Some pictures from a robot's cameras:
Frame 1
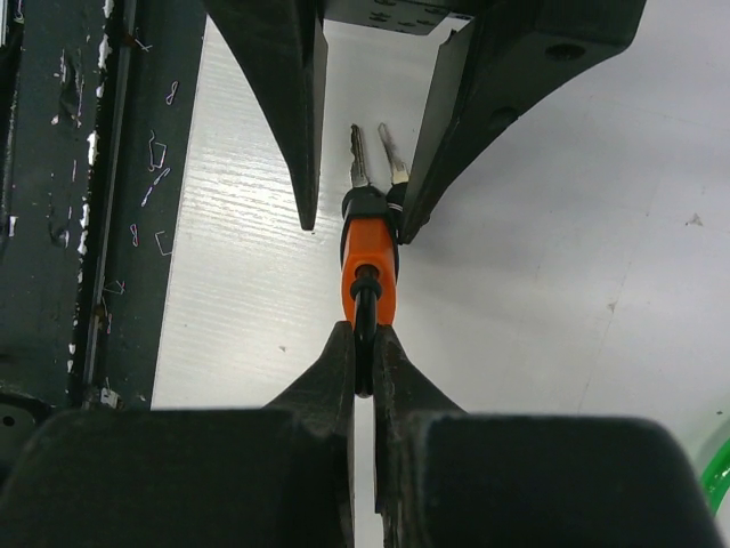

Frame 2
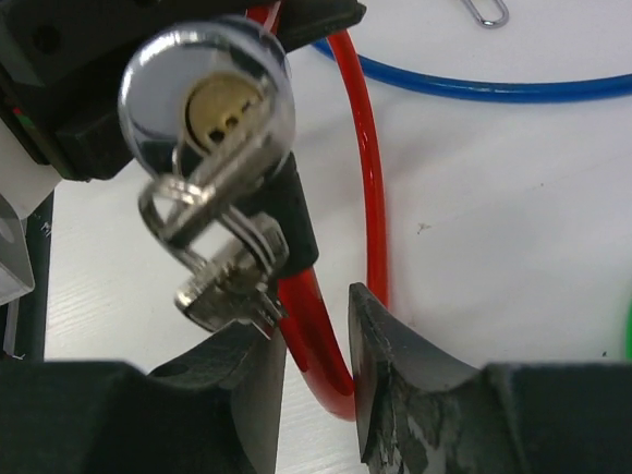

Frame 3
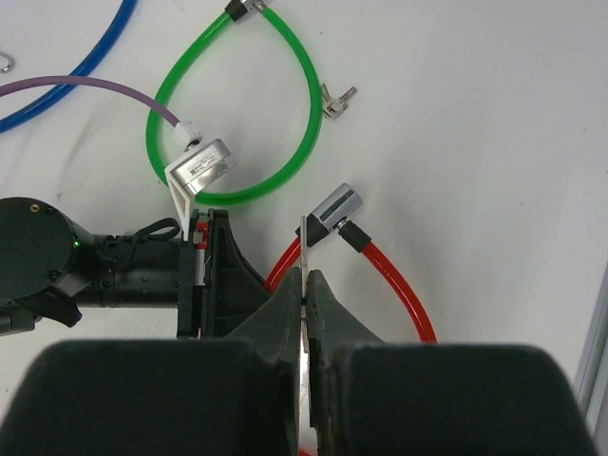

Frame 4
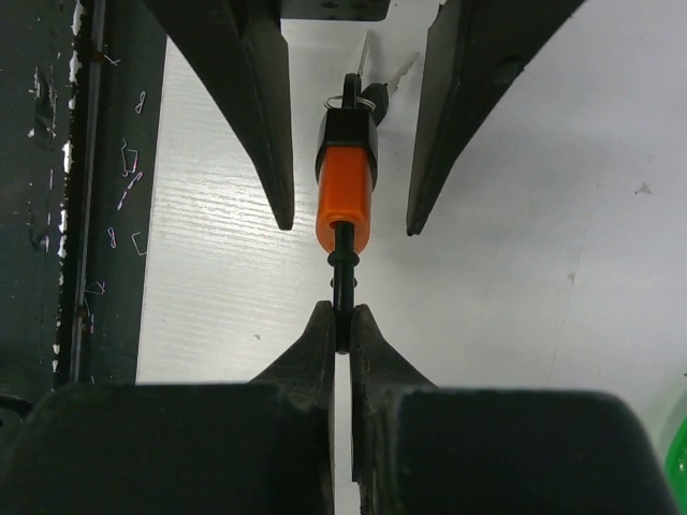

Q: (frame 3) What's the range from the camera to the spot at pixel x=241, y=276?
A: around 284 millimetres
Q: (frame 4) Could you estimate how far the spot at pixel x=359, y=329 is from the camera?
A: around 115 millimetres
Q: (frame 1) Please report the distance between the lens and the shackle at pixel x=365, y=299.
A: around 143 millimetres
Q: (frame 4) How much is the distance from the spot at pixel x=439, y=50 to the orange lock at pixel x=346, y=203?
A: around 54 millimetres
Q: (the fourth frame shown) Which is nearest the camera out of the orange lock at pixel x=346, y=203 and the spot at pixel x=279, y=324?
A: the orange lock at pixel x=346, y=203
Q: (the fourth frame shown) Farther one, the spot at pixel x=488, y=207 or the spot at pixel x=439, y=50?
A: the spot at pixel x=488, y=207
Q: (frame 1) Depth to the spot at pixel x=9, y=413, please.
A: around 243 millimetres
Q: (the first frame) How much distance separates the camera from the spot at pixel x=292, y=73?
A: around 115 millimetres
